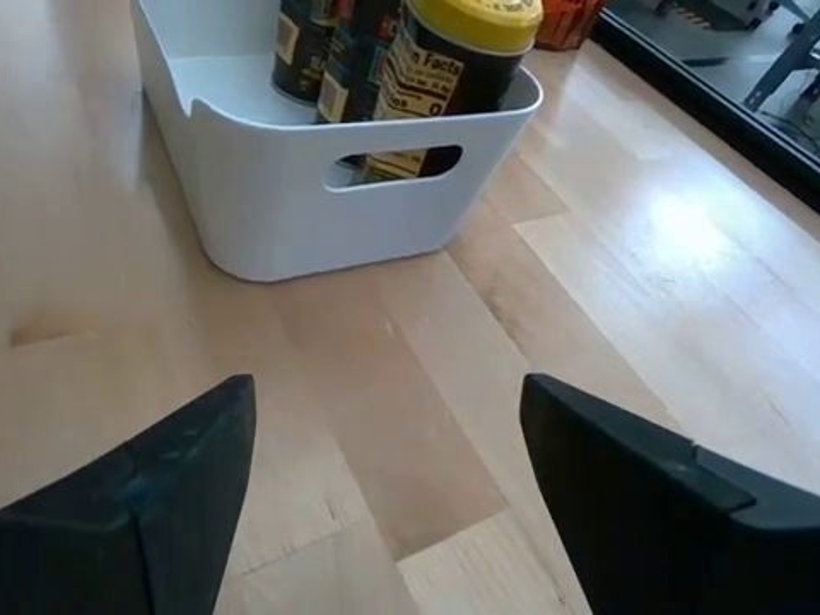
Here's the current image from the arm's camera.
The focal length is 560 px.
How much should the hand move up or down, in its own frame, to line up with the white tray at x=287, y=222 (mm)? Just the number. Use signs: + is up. +14
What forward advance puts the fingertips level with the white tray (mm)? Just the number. 103
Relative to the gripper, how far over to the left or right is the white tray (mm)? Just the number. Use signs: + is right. -32
